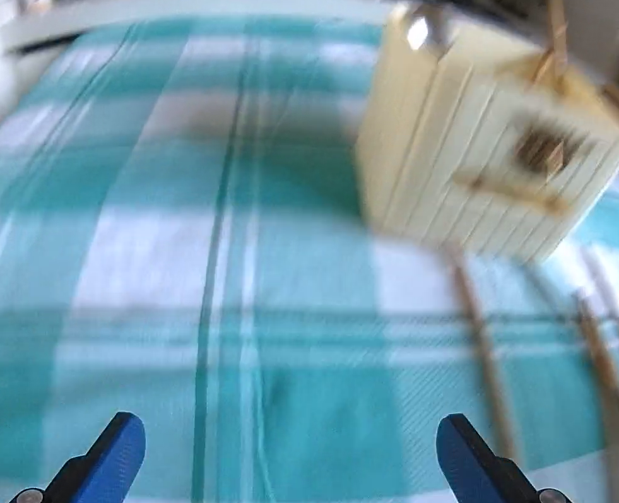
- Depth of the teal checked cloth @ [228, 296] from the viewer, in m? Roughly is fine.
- ~0.21 metres.
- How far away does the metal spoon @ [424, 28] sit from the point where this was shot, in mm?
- ~241 millimetres.
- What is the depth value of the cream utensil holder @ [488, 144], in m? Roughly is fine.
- ~0.19 metres.
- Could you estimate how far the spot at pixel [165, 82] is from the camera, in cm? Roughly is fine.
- ~37 centimetres.
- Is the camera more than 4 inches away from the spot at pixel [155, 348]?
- Yep.
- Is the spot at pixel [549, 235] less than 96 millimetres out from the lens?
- Nope.
